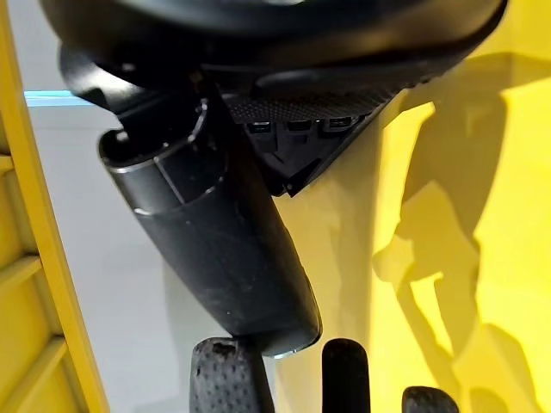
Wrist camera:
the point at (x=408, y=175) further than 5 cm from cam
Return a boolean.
true
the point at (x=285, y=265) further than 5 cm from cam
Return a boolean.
true
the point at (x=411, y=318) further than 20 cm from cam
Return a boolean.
false
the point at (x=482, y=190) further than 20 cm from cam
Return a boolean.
false
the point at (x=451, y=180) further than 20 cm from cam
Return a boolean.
false
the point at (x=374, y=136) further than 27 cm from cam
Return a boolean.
false
